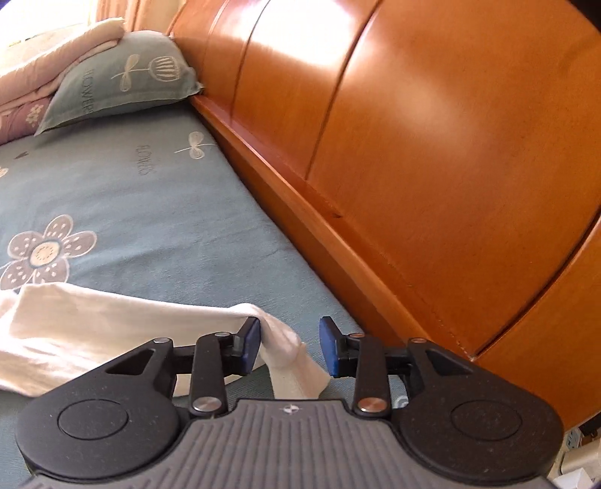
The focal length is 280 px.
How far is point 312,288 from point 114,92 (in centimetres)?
63.7

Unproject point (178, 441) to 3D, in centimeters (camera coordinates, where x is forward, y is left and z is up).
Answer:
(4.2, 2.1, -3.5)

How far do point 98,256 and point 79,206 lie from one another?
0.129 meters

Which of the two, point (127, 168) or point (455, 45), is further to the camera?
point (127, 168)

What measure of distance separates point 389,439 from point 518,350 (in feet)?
0.532

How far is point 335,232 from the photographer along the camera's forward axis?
9.95 inches

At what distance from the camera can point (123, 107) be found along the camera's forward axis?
1.700 feet

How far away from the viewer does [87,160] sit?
15.81 inches

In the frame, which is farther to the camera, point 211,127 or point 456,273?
point 211,127

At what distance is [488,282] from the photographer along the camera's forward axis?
156mm

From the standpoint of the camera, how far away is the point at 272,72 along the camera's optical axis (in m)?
0.331

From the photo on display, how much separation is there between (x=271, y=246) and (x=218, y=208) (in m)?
0.096

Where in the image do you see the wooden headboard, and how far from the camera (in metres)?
[432, 169], 0.181 metres

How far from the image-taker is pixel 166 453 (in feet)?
0.125

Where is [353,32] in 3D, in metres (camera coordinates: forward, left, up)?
(0.212, -0.064, 0.231)

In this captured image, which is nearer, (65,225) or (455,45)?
(455,45)

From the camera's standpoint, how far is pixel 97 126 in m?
0.507

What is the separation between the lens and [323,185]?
284 mm
